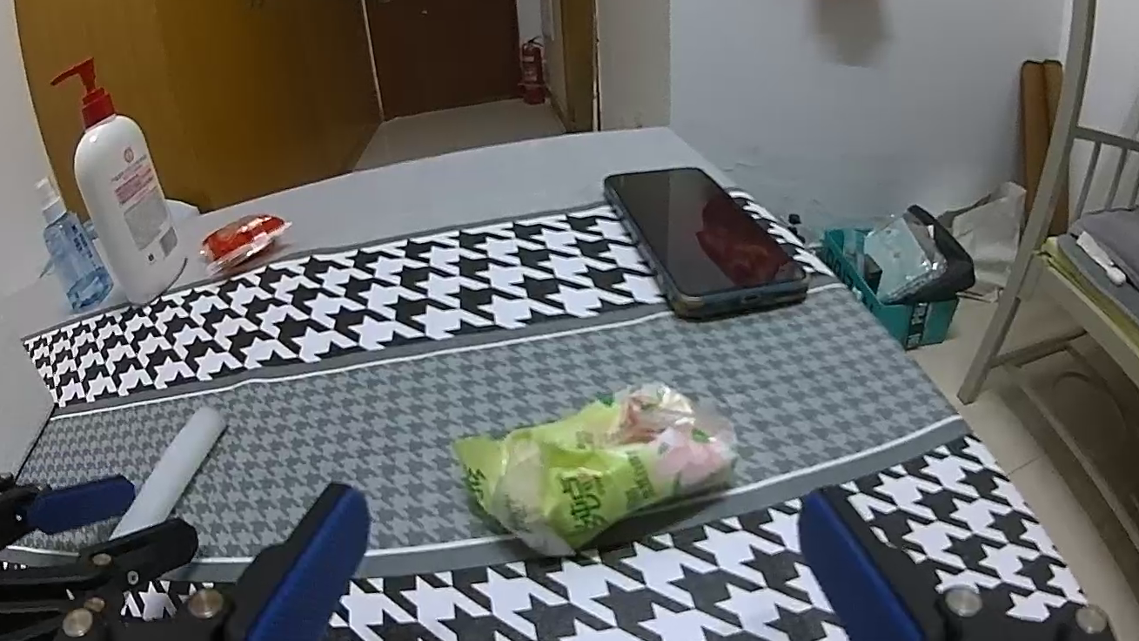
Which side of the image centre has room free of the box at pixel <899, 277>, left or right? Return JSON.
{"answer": "left"}
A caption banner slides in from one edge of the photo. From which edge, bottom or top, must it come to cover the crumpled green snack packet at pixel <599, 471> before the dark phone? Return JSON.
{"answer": "bottom"}
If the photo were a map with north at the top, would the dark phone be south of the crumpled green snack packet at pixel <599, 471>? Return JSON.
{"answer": "no"}
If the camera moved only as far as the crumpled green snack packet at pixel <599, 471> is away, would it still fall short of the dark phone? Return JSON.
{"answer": "yes"}
